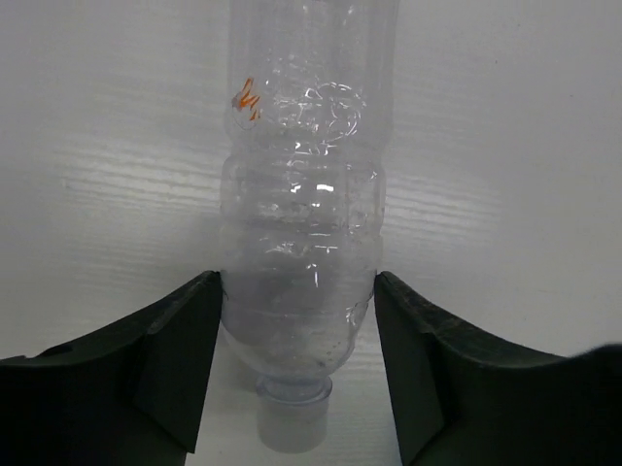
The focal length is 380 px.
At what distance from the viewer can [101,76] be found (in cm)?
16.2

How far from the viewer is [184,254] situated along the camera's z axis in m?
0.17

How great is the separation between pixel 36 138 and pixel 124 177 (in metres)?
0.04

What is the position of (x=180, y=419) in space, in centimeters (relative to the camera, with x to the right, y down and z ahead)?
(-3.7, 5.0, 10.3)

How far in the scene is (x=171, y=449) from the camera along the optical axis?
0.10 m

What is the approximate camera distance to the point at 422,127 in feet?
0.62

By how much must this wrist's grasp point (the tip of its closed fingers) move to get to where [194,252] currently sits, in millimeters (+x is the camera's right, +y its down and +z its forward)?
(-48, -10, 23)

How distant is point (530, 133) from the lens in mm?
202

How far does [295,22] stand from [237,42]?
3.1cm

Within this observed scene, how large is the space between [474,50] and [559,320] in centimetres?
15.4

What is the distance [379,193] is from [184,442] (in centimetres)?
12.6

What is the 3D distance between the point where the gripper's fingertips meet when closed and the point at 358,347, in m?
0.06

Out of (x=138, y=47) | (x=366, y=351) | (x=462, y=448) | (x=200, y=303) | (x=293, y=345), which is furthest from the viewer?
(x=366, y=351)

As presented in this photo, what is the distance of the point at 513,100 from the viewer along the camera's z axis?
19.9 centimetres

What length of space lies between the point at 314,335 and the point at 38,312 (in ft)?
0.39

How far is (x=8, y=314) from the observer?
15.9cm

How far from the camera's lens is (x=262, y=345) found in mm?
143

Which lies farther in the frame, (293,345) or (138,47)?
(138,47)

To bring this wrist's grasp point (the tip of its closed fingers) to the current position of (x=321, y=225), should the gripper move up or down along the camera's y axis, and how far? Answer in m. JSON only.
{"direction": "up", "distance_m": 0.021}

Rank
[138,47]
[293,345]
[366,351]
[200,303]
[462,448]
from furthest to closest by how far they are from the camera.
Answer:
[366,351], [138,47], [293,345], [200,303], [462,448]

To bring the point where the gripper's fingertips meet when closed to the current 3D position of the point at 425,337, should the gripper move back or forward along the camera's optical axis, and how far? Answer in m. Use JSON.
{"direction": "back", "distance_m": 0.064}

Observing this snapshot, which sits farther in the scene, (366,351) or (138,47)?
(366,351)

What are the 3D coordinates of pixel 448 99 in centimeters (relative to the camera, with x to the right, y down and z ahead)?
(6.8, -7.1, 19.2)

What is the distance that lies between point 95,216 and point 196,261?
0.05 m

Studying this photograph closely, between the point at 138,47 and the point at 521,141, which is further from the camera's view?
the point at 521,141

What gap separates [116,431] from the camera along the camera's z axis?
2.80 inches

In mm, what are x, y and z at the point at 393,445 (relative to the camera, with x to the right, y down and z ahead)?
(41, 107, 196)
